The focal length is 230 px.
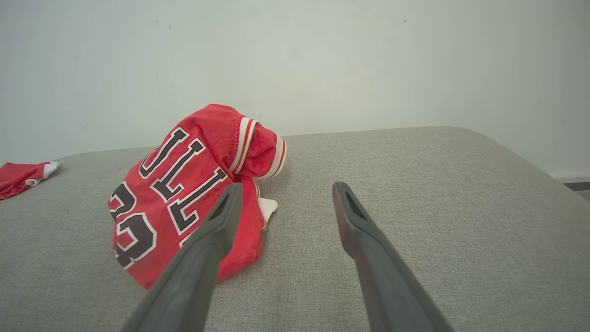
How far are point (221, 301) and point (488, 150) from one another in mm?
473

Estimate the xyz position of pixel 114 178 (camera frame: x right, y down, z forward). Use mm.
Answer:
(-319, -8, 387)

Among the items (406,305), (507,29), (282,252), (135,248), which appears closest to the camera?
(406,305)

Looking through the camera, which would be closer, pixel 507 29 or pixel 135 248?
pixel 135 248

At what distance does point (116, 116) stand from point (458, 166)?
88.8cm

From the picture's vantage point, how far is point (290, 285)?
0.208 m

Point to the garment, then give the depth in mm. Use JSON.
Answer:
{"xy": [184, 193], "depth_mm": 204}

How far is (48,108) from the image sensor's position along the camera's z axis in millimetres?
674

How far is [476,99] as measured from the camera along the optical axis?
1.971ft

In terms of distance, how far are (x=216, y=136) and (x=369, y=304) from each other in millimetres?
202

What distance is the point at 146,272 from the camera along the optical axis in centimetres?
20.1

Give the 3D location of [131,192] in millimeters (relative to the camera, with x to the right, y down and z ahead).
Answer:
(-159, 9, 213)

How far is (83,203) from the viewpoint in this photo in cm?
33.2

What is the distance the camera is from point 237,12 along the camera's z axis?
20.77 inches

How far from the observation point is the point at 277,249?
9.36 inches

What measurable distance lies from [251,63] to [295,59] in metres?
0.113

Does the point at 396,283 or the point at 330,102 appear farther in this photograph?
the point at 330,102

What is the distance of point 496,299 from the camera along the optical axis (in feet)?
0.591
